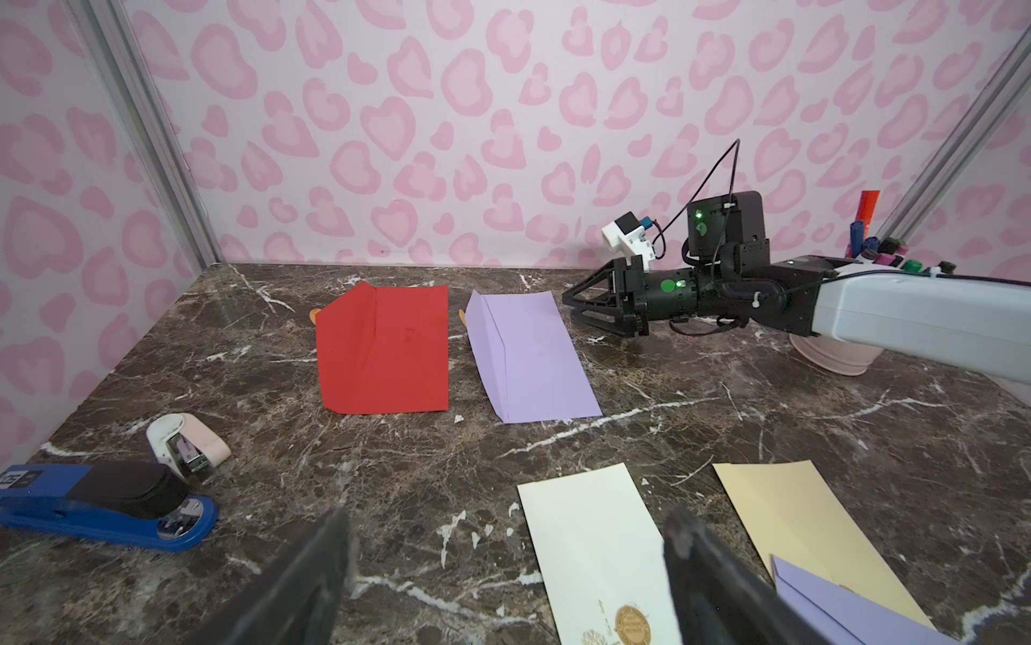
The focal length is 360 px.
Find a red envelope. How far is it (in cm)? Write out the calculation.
Pixel: (385, 351)
Edges: (316, 348), (447, 347)
Apparent size = √((447 − 316)² + (348 − 347)²) = 131 px
Physical size ≈ 14.5 cm
Distance from the camera = focal length × physical size ÷ apparent size = 360 × 14.5 ÷ 131 = 39.8 cm
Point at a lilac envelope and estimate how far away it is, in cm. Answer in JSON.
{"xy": [529, 357], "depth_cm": 44.8}
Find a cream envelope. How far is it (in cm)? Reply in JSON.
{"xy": [592, 541], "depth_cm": 29.6}
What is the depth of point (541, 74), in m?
0.48
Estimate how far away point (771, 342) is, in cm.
51.5
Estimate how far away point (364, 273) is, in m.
0.55
